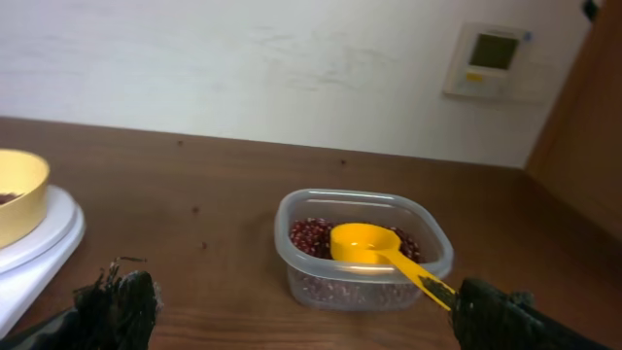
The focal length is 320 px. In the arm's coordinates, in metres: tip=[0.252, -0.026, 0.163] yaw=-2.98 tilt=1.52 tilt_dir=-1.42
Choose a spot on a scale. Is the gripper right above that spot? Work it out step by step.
Scale: at (33, 258)
Where the gripper would land: below the image
Offset right in the image: about -0.223 m
Offset up in the image: about 0.138 m
Image right, in the arm's axes = (cos(yaw), sin(yaw)) = (cos(-2.98), sin(-2.98)) = (-0.987, -0.161)
Image up, in the arm's axes = (-sin(yaw), cos(yaw)) = (0.161, -0.987)
Move = offset right * image right + offset up * image up = -0.223 * (-0.987, -0.161) + 0.138 * (0.161, -0.987) = (0.242, -0.100) m
Goal = tip + move = (0.252, -0.026) + (0.242, -0.100) = (0.494, -0.126) m
Length of the move = sqrt(0.242^2 + (-0.100)^2) = 0.262 m
Lined up (within 0.02 m)? 0.262 >= 0.02, so no
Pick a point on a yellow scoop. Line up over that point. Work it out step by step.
Yellow scoop: at (355, 234)
Where the gripper would land: below the image
Offset right in the image: about 0.062 m
Offset up in the image: about 0.186 m
Image right, in the arm's axes = (cos(yaw), sin(yaw)) = (cos(-2.98), sin(-2.98)) = (-0.987, -0.161)
Image up, in the arm's axes = (-sin(yaw), cos(yaw)) = (0.161, -0.987)
Move = offset right * image right + offset up * image up = 0.062 * (-0.987, -0.161) + 0.186 * (0.161, -0.987) = (-0.031, -0.194) m
Goal = tip + move = (0.252, -0.026) + (-0.031, -0.194) = (0.221, -0.220) m
Length of the move = sqrt((-0.031)^2 + (-0.194)^2) = 0.196 m
Already lined up (within 0.02 m)? 0.196 >= 0.02, so no
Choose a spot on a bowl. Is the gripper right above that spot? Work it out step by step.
Bowl: at (24, 169)
Where the gripper would land: below the image
Offset right in the image: about -0.270 m
Offset up in the image: about 0.206 m
Image right, in the arm's axes = (cos(yaw), sin(yaw)) = (cos(-2.98), sin(-2.98)) = (-0.987, -0.161)
Image up, in the arm's axes = (-sin(yaw), cos(yaw)) = (0.161, -0.987)
Move = offset right * image right + offset up * image up = -0.270 * (-0.987, -0.161) + 0.206 * (0.161, -0.987) = (0.300, -0.160) m
Goal = tip + move = (0.252, -0.026) + (0.300, -0.160) = (0.552, -0.186) m
Length of the move = sqrt(0.300^2 + (-0.160)^2) = 0.340 m
Lined up (within 0.02 m)? 0.340 >= 0.02, so no
